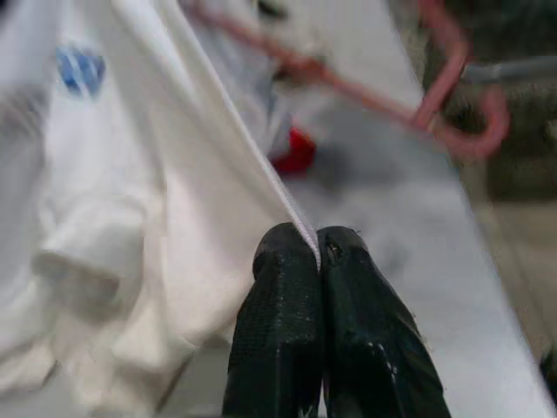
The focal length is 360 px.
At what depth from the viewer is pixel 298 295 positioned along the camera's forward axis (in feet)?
0.215

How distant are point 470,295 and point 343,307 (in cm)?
16.1

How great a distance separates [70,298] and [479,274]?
0.235m

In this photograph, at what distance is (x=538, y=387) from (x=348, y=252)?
15.2 centimetres

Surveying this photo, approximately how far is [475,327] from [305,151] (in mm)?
161

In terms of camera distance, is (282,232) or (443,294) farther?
(443,294)

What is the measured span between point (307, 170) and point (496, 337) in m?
0.159

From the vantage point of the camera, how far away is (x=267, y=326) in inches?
2.42

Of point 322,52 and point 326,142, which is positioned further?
point 322,52

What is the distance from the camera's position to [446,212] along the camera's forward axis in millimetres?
228

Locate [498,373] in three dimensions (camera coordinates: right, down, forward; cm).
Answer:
(10.2, 7.7, 16.8)

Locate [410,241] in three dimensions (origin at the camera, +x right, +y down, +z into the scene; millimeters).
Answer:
(79, 19, 220)

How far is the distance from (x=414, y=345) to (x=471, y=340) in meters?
0.146

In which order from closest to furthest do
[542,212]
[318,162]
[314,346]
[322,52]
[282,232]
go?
[314,346] → [282,232] → [318,162] → [322,52] → [542,212]

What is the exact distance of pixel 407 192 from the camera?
0.244 meters

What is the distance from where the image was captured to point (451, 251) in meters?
0.211

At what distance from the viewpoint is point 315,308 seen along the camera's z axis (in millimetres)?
64

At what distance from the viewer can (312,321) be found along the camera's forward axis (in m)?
0.061

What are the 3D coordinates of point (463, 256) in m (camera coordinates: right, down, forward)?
(0.106, 0.027, 0.207)

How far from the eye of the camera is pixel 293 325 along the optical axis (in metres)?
0.060

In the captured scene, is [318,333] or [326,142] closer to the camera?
[318,333]

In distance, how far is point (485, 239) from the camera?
211 mm

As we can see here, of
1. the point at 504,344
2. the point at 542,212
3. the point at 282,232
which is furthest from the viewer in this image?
the point at 542,212
